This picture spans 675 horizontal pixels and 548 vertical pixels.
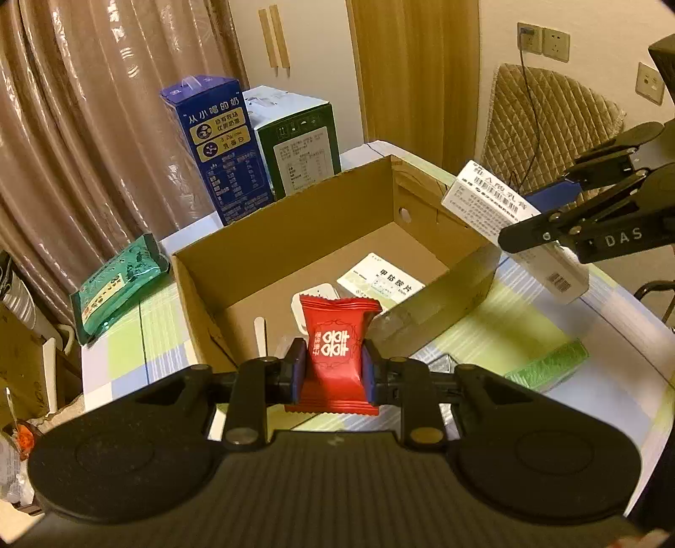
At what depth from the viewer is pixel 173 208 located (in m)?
1.287

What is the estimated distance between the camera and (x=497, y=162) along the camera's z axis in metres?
0.874

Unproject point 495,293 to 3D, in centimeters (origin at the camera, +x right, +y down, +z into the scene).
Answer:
(22.2, 3.2, 39.7)

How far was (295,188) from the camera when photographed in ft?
1.585

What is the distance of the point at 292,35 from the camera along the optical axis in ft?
2.321

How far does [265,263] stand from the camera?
425 mm

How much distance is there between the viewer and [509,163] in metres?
0.836

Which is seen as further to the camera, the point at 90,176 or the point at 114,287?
the point at 90,176

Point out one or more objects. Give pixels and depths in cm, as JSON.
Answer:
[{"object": "blue milk carton", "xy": [220, 147], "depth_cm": 38.1}, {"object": "green pack", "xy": [548, 366], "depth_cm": 25.9}, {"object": "flat medicine box", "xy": [379, 280], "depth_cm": 40.7}, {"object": "teal pouch", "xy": [120, 282], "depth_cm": 43.6}, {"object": "open cardboard box", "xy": [295, 219], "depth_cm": 40.8}, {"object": "red candy packet", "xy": [337, 354], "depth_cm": 14.0}]

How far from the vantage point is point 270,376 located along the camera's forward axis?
102 millimetres

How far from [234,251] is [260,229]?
0.043 m

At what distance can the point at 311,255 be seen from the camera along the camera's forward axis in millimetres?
464

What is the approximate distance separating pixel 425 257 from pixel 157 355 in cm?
42.2

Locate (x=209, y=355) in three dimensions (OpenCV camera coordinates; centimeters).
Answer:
(-11.8, 7.9, 26.9)

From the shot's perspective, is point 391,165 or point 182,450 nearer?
point 182,450

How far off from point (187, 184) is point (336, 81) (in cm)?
88.7

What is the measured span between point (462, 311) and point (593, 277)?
26.1 cm

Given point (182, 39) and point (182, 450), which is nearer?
point (182, 450)
